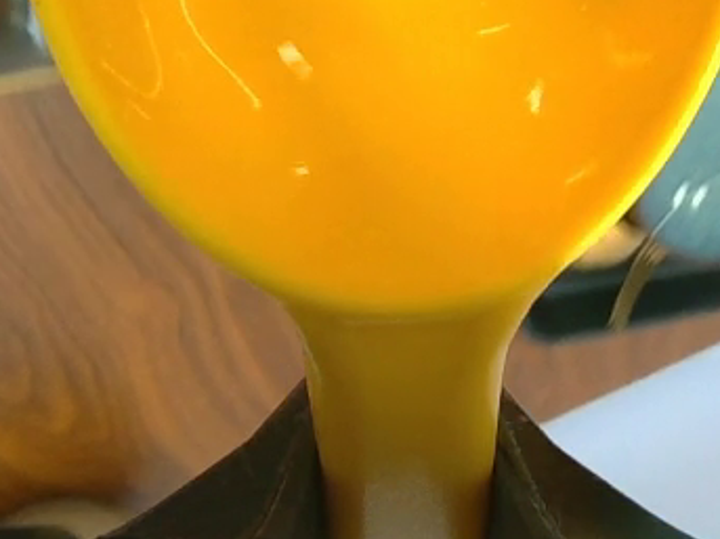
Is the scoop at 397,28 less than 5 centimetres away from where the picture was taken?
no
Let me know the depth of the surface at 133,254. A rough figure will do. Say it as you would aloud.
thirty-one centimetres
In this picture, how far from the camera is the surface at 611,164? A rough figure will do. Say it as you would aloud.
eight centimetres
